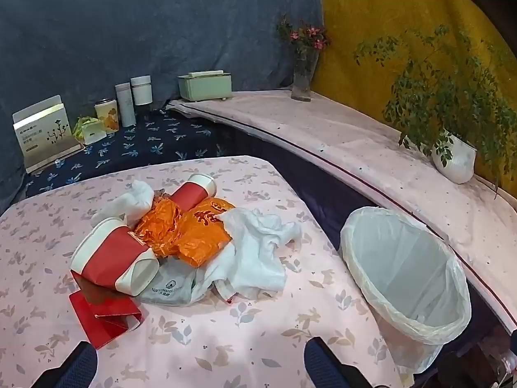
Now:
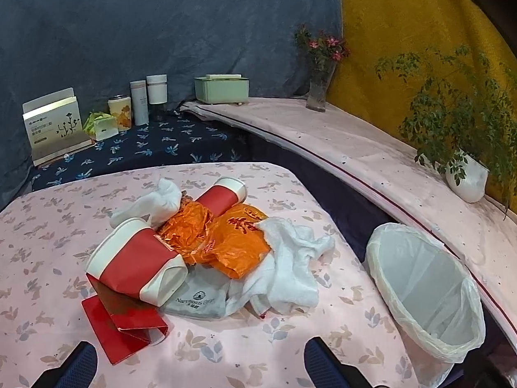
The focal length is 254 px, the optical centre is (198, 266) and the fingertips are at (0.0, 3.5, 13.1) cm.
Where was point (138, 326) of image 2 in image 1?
[113, 314]
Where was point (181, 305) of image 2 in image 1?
[155, 293]
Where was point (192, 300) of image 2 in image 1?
[165, 289]
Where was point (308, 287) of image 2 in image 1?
[274, 273]
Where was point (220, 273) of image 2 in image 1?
[186, 262]
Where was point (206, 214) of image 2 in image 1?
[175, 209]
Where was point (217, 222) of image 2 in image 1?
[185, 216]
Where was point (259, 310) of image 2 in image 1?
[225, 295]
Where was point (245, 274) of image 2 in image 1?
[205, 262]
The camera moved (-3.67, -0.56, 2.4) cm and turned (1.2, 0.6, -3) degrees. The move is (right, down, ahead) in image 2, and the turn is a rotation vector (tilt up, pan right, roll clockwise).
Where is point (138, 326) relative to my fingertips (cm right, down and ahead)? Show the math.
Same point in image 1: (113, 314)
Lens distortion: too large to triangulate
Depth by eye ~ 21.9 cm
Right of the camera ~ -5.4 cm
Down from the camera ~ 5.4 cm
Offset = (right, down, depth) - fingertips = (-5.4, 5.4, 21.9) - (0.0, 3.5, 13.1) = (-5.4, 1.9, 8.8) cm
Between the fingers? no
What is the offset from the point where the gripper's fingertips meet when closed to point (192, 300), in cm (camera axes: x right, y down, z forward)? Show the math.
Same point in image 1: (165, 289)
Lens distortion: small
Without the rotation = (165, 289) rotated by (-1.2, -0.6, 3) degrees = (161, 293)
Parallax in x = 161 - 192 = -31 px
Pixels from centre = 161 - 198 = -37 px
Depth = (focal length * move right - pixels from centre * move ahead) / parallax = (254 * (-3.67) - (-37) * 2.4) / (-31) = (-932.18 - (-88.8)) / (-31) = -843.38 / (-31) = 27.2 cm
Right of the camera = (x - centre x) * depth / focal length = (192 - 198) * 27.2 / 254 = -0.6 cm
Down from the camera = (y - centre y) * depth / focal length = (300 - 266) * 27.2 / 254 = 3.6 cm
Offset = (right, down, depth) - fingertips = (-0.6, 3.6, 27.2) - (0.0, 3.5, 13.1) = (-0.6, 0.1, 14.1) cm
Between the fingers? no
